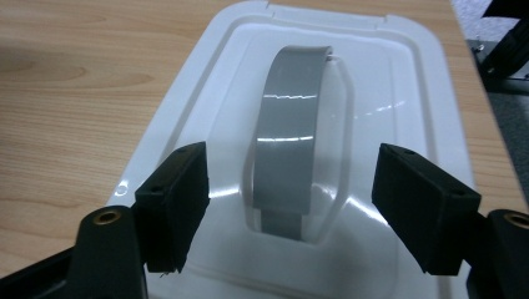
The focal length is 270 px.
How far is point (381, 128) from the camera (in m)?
0.16
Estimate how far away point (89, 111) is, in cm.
17.3
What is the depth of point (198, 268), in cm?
12.2
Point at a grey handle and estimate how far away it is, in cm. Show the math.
Pixel: (293, 106)
Opposite edges: (256, 136), (315, 144)
Span in the image = sqrt((315 - 256)**2 + (144 - 136)**2) = 60 px
Actual span ~ 2.5 cm
Depth = focal length * actual span / span in the image = 270 * 2.5 / 60 = 11.2 cm
